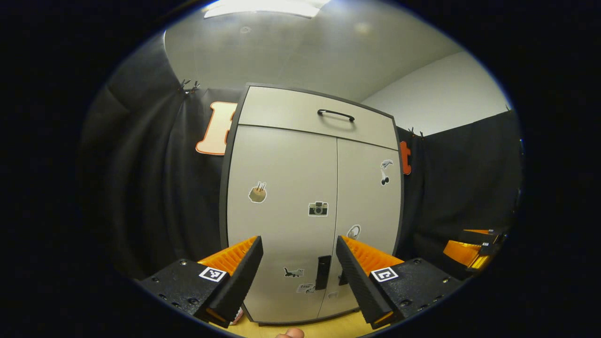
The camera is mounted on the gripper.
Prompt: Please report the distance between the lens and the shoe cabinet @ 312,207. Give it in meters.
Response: 0.321 m

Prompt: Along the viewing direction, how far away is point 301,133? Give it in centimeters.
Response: 35.7 cm

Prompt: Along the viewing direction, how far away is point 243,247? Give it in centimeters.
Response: 11.9 cm

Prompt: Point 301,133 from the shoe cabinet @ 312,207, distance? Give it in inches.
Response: 7.9 in

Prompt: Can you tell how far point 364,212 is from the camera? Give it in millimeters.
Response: 352 mm

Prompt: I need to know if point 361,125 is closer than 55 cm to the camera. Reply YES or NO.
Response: YES

